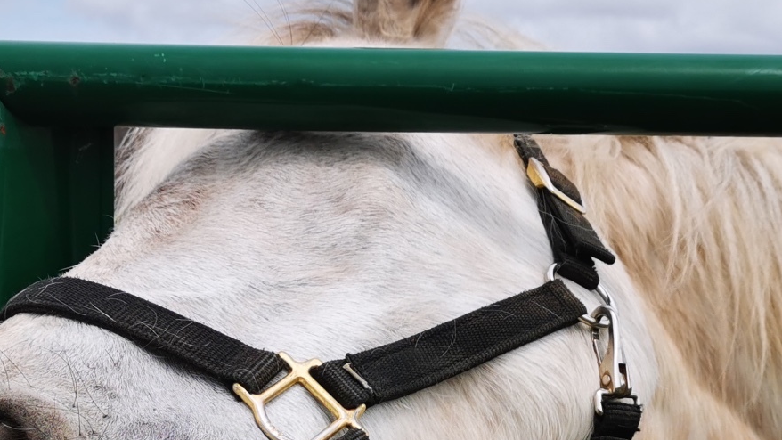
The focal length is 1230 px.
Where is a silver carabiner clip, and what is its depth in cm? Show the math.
Location: (608, 351)
Edge pixels: (600, 287), (600, 413)
Size in pixels = 413 - 287 = 126 px
Real size ~ 7.4 cm
Depth = focal length * real size / size in pixels = 1230 * 7.4 / 126 = 72.2 cm
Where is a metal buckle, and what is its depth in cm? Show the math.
Location: (316, 395)
Edge pixels: (236, 384), (340, 433)
Size in pixels = sqrt((340 - 236)**2 + (433 - 384)**2) = 115 px
Real size ~ 5.6 cm
Depth = focal length * real size / size in pixels = 1230 * 5.6 / 115 = 59.9 cm
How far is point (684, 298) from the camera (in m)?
0.86
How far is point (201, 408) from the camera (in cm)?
56.6
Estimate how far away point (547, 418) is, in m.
0.69
